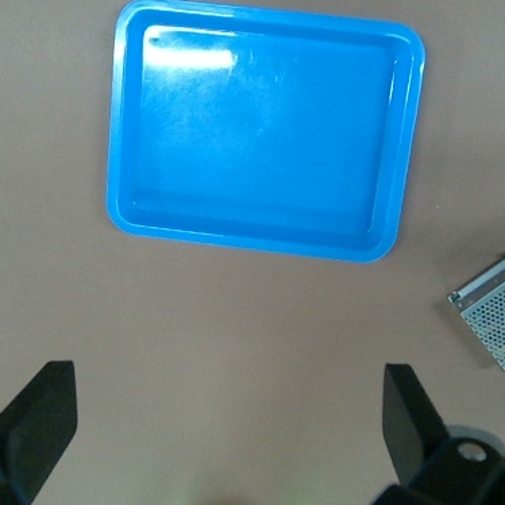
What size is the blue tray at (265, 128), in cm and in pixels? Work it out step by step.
True span ≈ 33.4 cm
Opposite edges: (111, 114), (412, 146)
Apparent span = √((412 - 111)² + (146 - 114)²) = 303 px
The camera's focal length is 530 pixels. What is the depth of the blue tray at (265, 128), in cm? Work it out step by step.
Distance = focal length · true span / apparent span = 530 · 33.4 / 303 = 58.4 cm
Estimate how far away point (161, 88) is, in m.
0.60
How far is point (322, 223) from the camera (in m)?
0.62
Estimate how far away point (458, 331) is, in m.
0.64
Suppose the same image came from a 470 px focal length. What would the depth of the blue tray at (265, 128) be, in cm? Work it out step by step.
Distance = focal length · true span / apparent span = 470 · 33.4 / 303 = 51.8 cm
